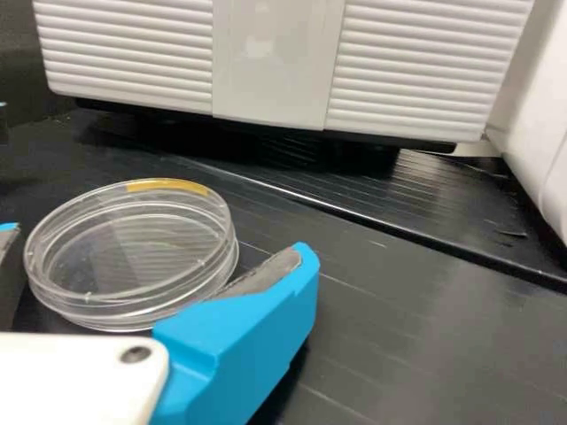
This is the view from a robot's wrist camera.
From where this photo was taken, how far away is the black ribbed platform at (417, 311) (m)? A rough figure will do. Its depth is about 0.19 metres.
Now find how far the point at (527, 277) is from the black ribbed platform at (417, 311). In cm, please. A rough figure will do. I'd say 8 centimetres.
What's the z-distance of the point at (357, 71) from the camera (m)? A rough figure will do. Somewhere near 0.27 metres.
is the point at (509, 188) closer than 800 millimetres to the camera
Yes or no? yes
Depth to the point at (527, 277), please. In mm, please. It's roughly 228 millimetres from the lens.
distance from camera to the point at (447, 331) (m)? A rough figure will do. It's 0.18 metres away.
